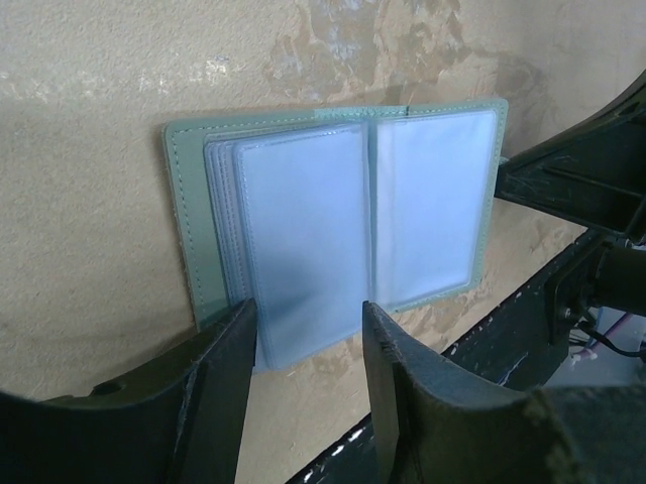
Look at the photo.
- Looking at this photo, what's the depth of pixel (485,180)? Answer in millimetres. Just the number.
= 199
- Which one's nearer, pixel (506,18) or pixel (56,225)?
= pixel (56,225)
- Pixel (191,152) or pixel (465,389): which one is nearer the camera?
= pixel (465,389)
